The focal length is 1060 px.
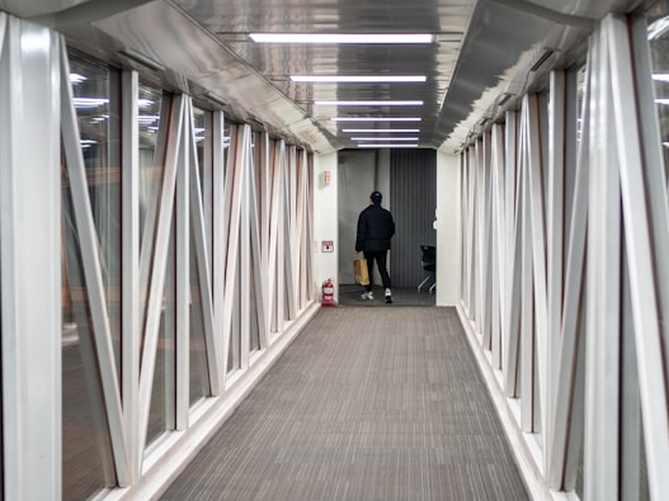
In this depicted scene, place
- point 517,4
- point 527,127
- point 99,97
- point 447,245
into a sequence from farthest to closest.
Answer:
1. point 447,245
2. point 527,127
3. point 99,97
4. point 517,4

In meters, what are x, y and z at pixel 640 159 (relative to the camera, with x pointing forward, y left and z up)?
(3.37, -0.98, 0.29)

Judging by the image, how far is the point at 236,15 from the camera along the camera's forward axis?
4.89 meters

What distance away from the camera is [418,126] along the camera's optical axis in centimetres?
1182

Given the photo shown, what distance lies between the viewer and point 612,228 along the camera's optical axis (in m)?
3.65

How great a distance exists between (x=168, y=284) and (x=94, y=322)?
1.70 meters

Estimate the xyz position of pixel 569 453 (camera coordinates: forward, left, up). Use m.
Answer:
(5.03, -1.13, -0.97)

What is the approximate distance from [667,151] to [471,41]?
2442 mm

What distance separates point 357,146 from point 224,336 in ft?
27.0

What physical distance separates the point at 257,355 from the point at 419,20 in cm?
535

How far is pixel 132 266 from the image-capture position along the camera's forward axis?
212 inches

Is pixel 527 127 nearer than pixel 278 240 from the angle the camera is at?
Yes

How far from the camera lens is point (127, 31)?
4.52 m

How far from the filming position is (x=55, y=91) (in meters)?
4.15

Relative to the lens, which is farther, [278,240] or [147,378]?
[278,240]

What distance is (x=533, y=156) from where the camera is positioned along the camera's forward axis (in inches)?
249

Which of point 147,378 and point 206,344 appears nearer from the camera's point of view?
point 147,378

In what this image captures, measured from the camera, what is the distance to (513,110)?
7.61 meters

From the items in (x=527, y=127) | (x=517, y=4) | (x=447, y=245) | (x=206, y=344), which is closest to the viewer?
(x=517, y=4)

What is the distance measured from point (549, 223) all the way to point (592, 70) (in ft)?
5.29

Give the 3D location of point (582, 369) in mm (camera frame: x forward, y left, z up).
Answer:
(4803, -1133, -546)

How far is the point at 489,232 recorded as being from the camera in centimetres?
963

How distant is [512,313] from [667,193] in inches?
176
